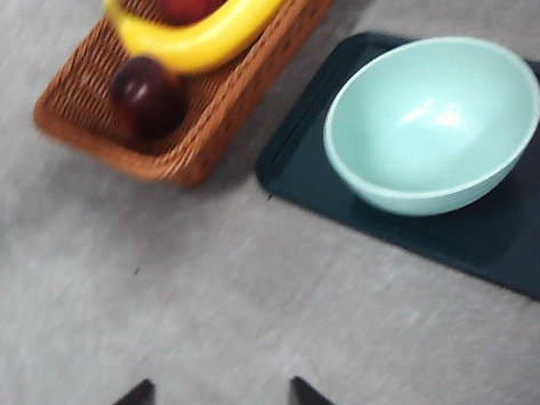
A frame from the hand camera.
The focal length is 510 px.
Suppose the left side of the image were blacked out. Would the part of the dark rectangular tray @ (513, 239) be hidden? Answer: No
From which side should air be blown at the teal bowl @ (434, 120) to move it away from the photo's middle, right or left? Answer: Left
